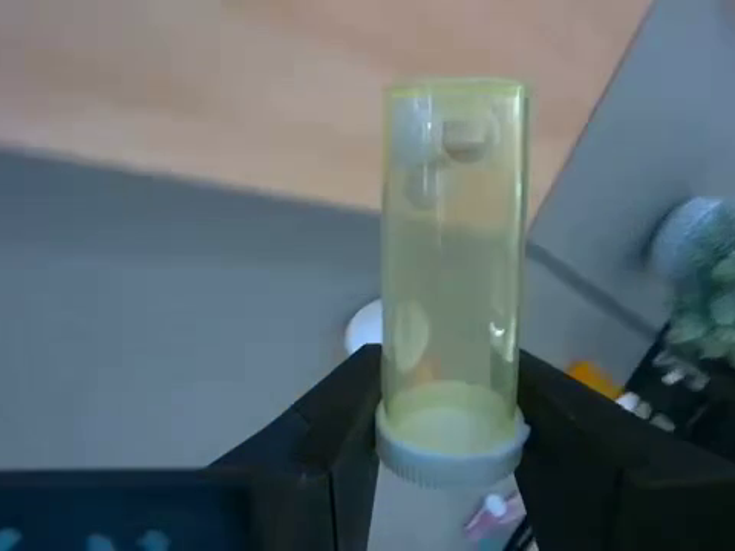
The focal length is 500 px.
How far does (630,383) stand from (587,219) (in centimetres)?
35.9

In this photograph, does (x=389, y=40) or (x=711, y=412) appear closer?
(x=389, y=40)

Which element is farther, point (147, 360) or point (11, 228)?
point (147, 360)

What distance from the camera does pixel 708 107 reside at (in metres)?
0.384

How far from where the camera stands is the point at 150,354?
25.1 centimetres

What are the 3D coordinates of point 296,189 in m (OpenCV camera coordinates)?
(-0.026, -0.032, 0.188)

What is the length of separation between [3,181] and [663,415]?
704 millimetres

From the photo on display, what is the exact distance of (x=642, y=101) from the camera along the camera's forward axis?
13.32 inches

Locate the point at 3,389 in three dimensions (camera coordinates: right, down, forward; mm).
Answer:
(-158, 50, 223)

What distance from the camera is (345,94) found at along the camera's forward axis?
0.583 ft

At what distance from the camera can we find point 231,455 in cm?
6.4

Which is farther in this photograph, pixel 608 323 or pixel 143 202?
pixel 608 323

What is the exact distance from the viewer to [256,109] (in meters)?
0.165

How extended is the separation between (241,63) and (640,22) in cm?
19.5

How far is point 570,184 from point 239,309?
24.3cm

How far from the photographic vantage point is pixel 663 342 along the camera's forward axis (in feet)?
1.967

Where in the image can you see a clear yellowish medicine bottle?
(455,244)

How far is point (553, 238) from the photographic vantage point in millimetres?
374

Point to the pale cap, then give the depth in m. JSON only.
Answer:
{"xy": [449, 441], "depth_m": 0.077}
